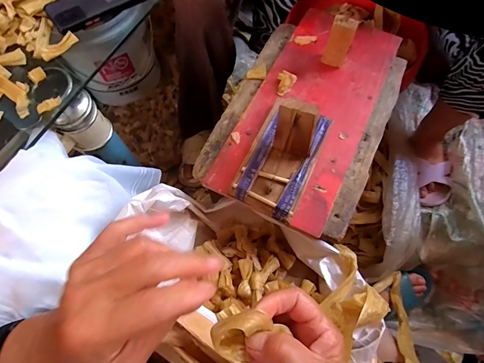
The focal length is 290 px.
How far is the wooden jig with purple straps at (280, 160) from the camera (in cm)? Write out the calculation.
Edges: (304, 102), (257, 209)
Physical size: about 14.3 cm
Size in pixels = sqrt((304 - 257)^2 + (209 - 102)^2) = 117 px
Distance = focal length * physical size / size in pixels = 290 * 14.3 / 117 = 35.4 cm
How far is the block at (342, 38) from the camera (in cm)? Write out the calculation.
Edges: (348, 17), (331, 66)
Physical size: about 7.7 cm
Size in pixels = sqrt((348 - 331)^2 + (66 - 17)^2) = 52 px
Distance = focal length * physical size / size in pixels = 290 * 7.7 / 52 = 42.9 cm
